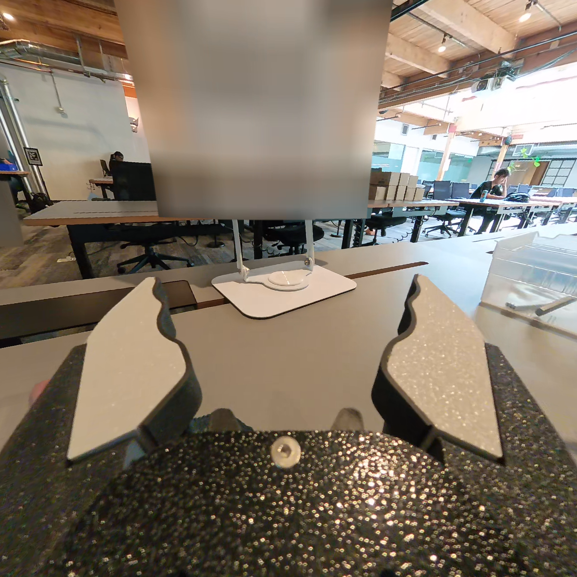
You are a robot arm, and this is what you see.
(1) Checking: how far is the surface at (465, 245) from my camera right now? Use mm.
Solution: 811
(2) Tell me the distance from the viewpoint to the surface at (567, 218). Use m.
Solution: 4.943
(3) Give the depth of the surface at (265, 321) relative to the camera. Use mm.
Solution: 322
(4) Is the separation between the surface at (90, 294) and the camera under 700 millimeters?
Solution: Yes.
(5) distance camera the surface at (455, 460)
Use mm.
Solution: 51
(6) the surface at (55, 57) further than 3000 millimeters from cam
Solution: Yes.
